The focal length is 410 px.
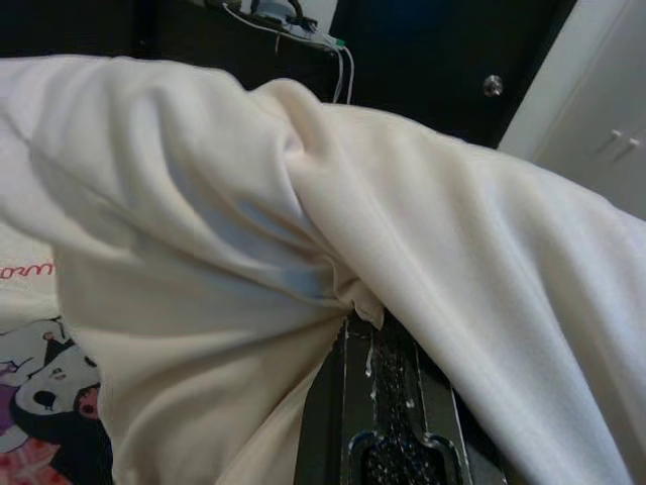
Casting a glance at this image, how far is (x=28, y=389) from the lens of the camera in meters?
0.50

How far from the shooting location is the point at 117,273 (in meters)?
0.12

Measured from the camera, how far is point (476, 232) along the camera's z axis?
0.08m

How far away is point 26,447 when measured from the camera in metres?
0.46

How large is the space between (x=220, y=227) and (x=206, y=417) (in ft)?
0.19

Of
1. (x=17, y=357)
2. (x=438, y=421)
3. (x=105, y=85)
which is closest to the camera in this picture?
(x=438, y=421)

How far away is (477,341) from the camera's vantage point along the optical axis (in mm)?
70

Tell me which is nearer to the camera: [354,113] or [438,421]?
[438,421]

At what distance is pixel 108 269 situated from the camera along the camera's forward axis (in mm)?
119

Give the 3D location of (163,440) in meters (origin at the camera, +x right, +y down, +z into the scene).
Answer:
(-0.050, 0.061, 0.126)

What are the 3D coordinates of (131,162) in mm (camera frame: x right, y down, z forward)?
(-48, -20, 102)

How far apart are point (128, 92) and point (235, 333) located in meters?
0.07

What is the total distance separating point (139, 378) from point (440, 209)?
3.99 inches

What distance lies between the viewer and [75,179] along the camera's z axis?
0.11 m

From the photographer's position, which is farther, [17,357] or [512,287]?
[17,357]

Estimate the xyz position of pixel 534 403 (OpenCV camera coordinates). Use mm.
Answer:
(34, 26, 66)

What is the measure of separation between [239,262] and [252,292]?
11 millimetres

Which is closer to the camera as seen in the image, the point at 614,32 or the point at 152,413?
the point at 152,413

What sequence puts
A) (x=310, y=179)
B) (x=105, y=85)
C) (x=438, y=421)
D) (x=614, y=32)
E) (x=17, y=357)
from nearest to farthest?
(x=438, y=421) → (x=310, y=179) → (x=105, y=85) → (x=17, y=357) → (x=614, y=32)

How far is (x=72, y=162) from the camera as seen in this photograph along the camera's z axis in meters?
0.11

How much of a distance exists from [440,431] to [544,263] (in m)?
0.04

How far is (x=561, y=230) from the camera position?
3.06 inches
